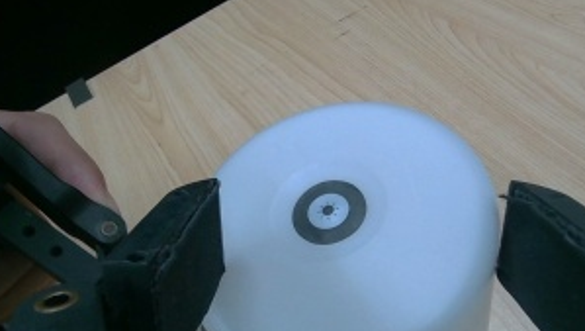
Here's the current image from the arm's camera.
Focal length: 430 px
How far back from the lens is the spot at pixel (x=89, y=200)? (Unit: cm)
About 13.9 cm.
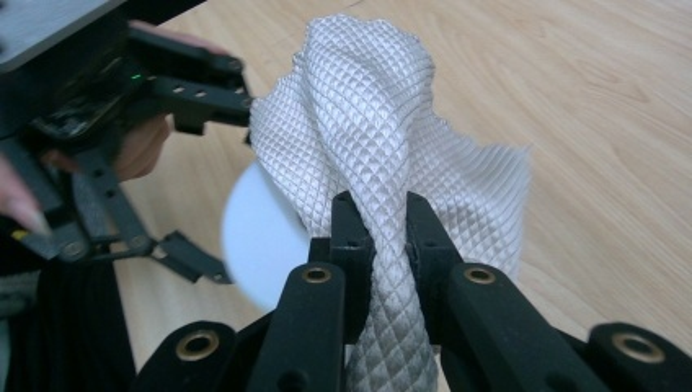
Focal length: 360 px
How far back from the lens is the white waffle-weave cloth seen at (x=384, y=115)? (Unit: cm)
About 9.4 cm.
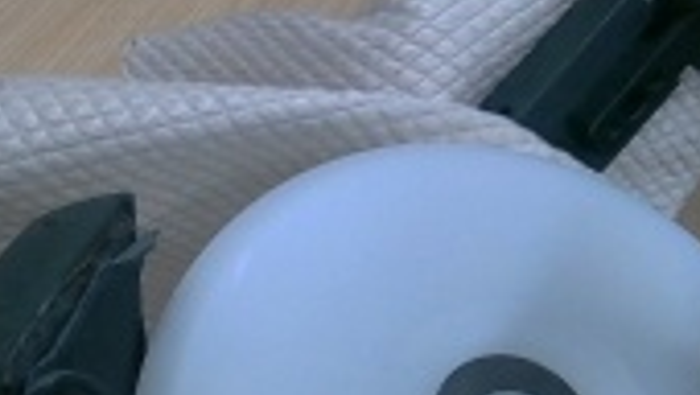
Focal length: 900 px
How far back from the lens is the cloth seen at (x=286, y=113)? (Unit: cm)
About 12.4 cm.
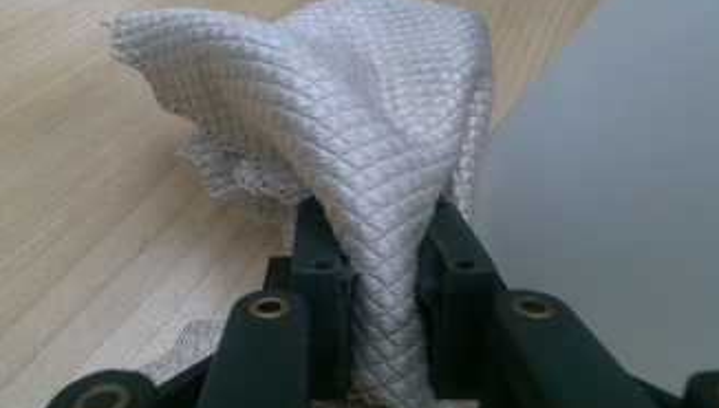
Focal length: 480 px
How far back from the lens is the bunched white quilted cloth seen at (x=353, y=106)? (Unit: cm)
About 8.6 cm.
